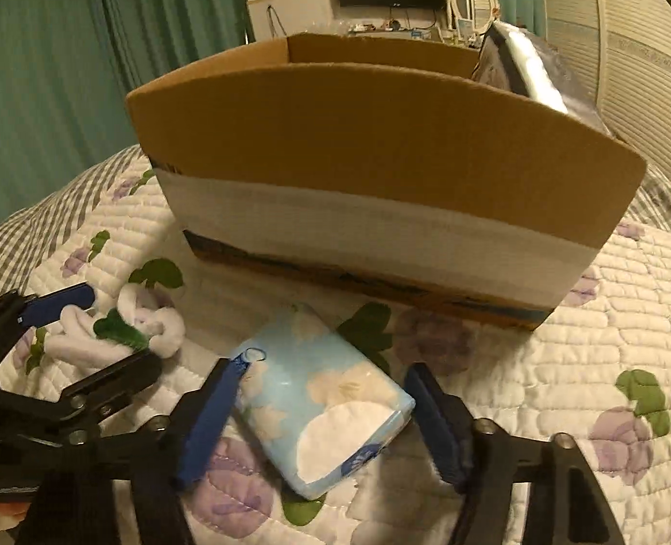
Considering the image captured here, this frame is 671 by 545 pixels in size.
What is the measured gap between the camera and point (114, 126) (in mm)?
1280

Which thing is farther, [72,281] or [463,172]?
[72,281]

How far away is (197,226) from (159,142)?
0.049 m

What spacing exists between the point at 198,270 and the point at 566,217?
184 mm

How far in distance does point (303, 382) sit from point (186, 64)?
2.164 meters

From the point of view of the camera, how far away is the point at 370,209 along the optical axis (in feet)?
0.326

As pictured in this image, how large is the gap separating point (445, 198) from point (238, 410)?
0.114 meters

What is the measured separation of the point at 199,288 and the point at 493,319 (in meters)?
0.156

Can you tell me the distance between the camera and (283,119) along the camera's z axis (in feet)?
0.269

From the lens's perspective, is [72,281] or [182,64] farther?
[182,64]

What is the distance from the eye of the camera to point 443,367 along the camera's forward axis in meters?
0.120

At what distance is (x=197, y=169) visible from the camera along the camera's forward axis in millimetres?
106

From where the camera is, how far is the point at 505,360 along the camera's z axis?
118 millimetres

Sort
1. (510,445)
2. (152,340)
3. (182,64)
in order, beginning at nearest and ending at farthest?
(510,445) → (152,340) → (182,64)

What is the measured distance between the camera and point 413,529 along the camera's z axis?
0.245 ft

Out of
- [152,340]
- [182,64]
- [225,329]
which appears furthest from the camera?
[182,64]

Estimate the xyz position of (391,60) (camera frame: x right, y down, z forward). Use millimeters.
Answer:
(48, -174, 196)

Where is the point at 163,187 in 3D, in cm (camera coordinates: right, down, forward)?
(-8.2, -4.2, 12.2)

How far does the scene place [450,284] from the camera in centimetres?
11.6

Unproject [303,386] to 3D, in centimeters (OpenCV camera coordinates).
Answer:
(-1.1, 4.0, 10.0)

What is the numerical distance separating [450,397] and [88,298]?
21.3cm

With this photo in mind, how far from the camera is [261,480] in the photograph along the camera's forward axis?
9.1 cm

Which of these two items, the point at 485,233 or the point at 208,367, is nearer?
the point at 485,233
